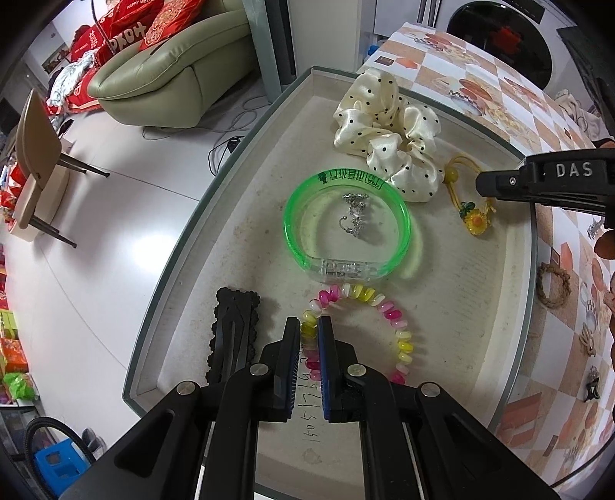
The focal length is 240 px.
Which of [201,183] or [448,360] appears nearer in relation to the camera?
[448,360]

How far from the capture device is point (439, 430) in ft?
0.156

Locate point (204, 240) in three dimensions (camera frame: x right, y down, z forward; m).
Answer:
(-0.066, -0.014, 0.139)

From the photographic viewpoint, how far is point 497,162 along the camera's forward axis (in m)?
0.153

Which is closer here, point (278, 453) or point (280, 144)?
point (278, 453)

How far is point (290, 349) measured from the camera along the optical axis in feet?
0.305

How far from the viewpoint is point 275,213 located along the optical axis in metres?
0.154

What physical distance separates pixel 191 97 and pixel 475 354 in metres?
0.963

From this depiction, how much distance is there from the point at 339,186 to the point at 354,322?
0.087 m

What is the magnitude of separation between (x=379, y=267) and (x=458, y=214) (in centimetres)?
8.2

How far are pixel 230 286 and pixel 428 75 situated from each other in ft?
1.069

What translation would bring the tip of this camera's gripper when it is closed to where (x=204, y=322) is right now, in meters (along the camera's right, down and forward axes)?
(-0.067, 0.003, 0.008)

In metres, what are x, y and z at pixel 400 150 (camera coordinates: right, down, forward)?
(0.059, -0.074, 0.135)

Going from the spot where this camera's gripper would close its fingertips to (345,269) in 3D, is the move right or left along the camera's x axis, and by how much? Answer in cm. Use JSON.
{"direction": "right", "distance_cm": 2.0}

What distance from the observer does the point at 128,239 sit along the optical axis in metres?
0.804

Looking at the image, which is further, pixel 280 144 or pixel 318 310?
pixel 280 144

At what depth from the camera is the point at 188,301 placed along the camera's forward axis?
0.142 metres

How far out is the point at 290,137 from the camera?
17.2cm

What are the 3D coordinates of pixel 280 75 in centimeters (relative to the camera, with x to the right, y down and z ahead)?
(-12.6, -78.3, 75.6)

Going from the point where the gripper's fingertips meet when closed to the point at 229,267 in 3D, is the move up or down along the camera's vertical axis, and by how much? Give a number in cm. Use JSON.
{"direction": "up", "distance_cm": 3.2}

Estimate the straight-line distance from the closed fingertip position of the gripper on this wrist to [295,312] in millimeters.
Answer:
12

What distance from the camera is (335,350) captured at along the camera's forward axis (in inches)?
3.60

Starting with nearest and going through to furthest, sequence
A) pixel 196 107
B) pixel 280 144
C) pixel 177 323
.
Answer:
pixel 177 323 < pixel 280 144 < pixel 196 107

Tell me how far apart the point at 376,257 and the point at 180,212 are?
886mm

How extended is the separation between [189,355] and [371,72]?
0.224m

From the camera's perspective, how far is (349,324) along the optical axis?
0.130m

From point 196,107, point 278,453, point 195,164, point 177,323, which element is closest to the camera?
point 278,453
